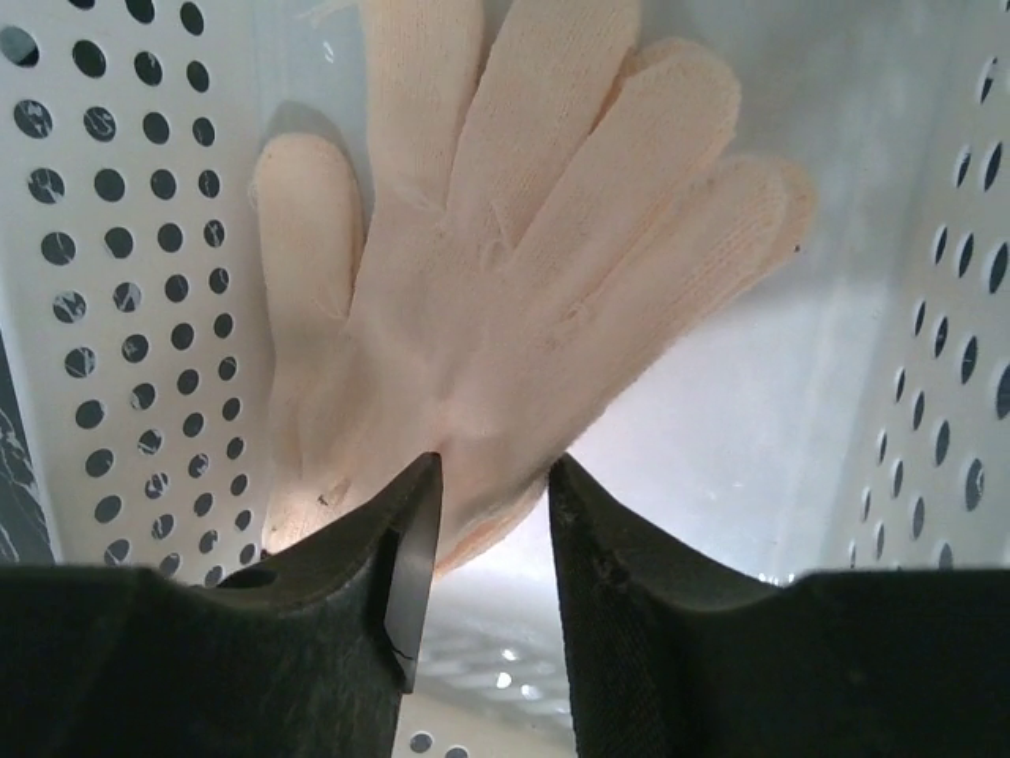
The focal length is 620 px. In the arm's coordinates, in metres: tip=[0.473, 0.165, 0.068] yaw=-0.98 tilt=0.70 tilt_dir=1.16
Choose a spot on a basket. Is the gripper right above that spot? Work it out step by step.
Basket: at (826, 427)
Going straight down, the gripper lands at: (515, 449)
Error right in the picture: about 0.072 m
Error up in the picture: about 0.006 m
Picture right, in the arm's axes = (cos(yaw), sin(yaw)) = (cos(-0.98), sin(-0.98)) = (0.557, -0.830)
Picture up, in the arm's axes = (-sin(yaw), cos(yaw)) = (0.830, 0.557)
Move = error right * picture right + error up * picture up = 0.072 * (0.557, -0.830) + 0.006 * (0.830, 0.557) = (0.045, -0.056) m
Target = tip + move = (0.473, 0.165) + (0.045, -0.056) = (0.518, 0.109) m
Length of the move = sqrt(0.045^2 + (-0.056)^2) = 0.072 m
Lined up (within 0.02 m)? 0.072 >= 0.02, so no
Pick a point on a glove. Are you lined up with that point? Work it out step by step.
Glove: at (562, 221)
Going straight down, the gripper lands at: (515, 449)
Error right in the picture: about 0.008 m
Error up in the picture: about 0.056 m
Picture right, in the arm's axes = (cos(yaw), sin(yaw)) = (cos(-0.98), sin(-0.98)) = (0.557, -0.830)
Picture up, in the arm's axes = (-sin(yaw), cos(yaw)) = (0.830, 0.557)
Move = error right * picture right + error up * picture up = 0.008 * (0.557, -0.830) + 0.056 * (0.830, 0.557) = (0.051, 0.025) m
Target = tip + move = (0.473, 0.165) + (0.051, 0.025) = (0.524, 0.190) m
Length of the move = sqrt(0.051^2 + 0.025^2) = 0.057 m
Lined up (within 0.02 m)? 0.057 >= 0.02, so no
